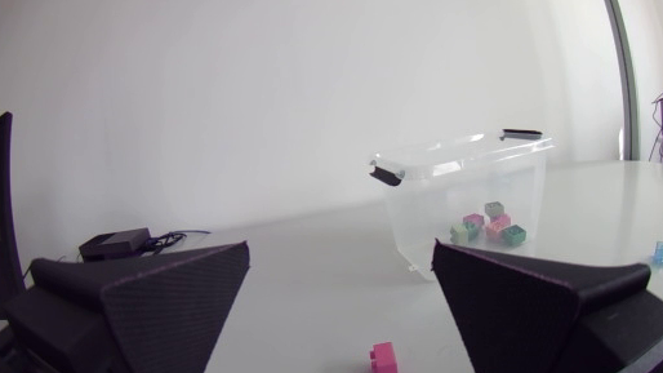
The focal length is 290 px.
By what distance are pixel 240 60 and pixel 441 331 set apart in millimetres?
763

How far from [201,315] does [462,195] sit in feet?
1.183

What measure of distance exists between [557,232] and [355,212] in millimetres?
501

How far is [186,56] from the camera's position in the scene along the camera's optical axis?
0.702 metres

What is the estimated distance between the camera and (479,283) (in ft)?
0.236

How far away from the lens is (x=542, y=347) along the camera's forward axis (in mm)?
44

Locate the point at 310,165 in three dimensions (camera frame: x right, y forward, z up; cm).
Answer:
(-5.8, 79.4, 5.6)

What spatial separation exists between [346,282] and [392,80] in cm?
55.9

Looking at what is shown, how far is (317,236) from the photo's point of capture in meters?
0.649

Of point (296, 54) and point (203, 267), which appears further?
point (296, 54)

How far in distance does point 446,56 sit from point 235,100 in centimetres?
61.8

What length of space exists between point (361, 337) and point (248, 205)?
574 mm

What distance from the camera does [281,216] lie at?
2.689ft

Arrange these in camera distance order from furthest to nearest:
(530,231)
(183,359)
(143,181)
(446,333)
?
(143,181)
(530,231)
(446,333)
(183,359)

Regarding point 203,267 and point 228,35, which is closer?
point 203,267

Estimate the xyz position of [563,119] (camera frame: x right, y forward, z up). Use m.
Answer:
(0.858, 0.814, 0.240)

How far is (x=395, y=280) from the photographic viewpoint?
0.423 meters

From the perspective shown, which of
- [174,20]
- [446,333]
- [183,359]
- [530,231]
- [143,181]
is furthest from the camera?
[143,181]

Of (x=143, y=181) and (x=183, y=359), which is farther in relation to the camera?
(x=143, y=181)

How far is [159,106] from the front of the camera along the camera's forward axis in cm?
72.5

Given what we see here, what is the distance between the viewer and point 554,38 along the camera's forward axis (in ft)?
2.442

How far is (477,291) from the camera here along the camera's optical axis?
72 mm

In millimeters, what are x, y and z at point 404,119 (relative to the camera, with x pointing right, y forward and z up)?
(203, 782, 186)
